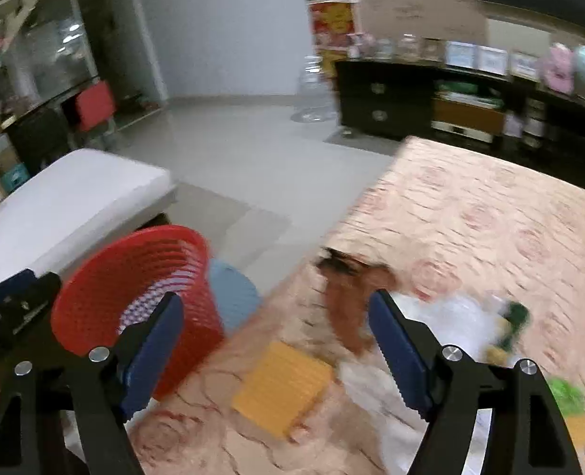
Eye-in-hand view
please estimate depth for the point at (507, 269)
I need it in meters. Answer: About 0.290m.
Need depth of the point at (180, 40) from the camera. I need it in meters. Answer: The point at (180, 40) sits about 2.415m away.
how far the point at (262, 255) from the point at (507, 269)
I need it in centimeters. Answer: I get 76.9cm.
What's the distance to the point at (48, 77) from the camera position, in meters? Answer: The point at (48, 77) sits about 2.024m away.
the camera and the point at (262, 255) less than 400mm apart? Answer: Nope
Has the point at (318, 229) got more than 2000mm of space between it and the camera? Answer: Nope
